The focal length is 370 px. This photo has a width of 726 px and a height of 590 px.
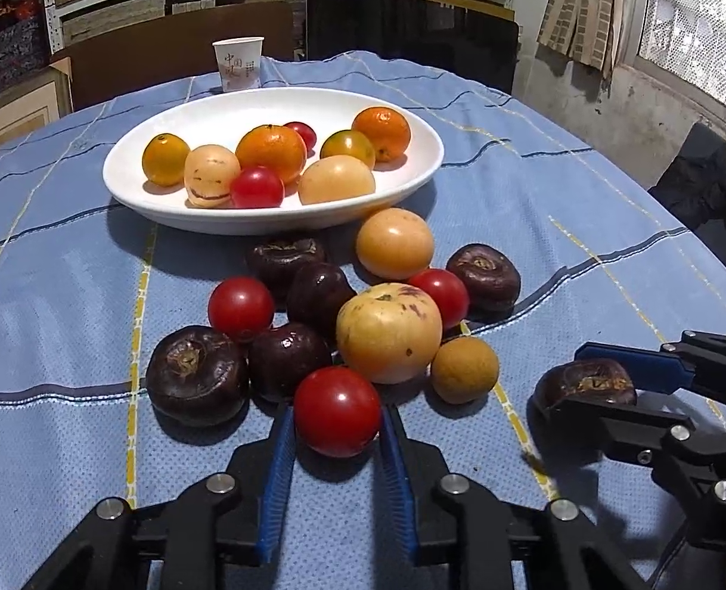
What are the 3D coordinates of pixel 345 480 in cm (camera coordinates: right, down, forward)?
(-0.6, 6.6, 11.9)

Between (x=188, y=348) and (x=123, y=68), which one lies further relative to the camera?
(x=123, y=68)

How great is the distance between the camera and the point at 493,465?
0.126 metres

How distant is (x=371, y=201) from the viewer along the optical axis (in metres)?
0.184

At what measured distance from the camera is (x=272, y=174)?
7.79 inches

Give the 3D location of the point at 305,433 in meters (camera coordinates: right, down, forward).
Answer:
(-0.018, 0.044, 0.109)

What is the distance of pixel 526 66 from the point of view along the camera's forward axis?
1.407 m

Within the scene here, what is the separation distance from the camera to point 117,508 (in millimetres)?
56

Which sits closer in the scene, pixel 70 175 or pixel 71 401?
pixel 71 401

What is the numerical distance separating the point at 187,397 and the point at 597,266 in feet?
0.875

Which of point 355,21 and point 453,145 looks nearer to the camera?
point 453,145

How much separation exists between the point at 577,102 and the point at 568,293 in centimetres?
159.0

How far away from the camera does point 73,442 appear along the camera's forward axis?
0.356 feet

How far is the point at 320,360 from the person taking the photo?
0.132 m

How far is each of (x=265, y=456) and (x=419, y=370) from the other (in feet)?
0.222

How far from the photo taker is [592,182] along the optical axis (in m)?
0.333

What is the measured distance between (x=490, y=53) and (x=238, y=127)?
1.559 meters
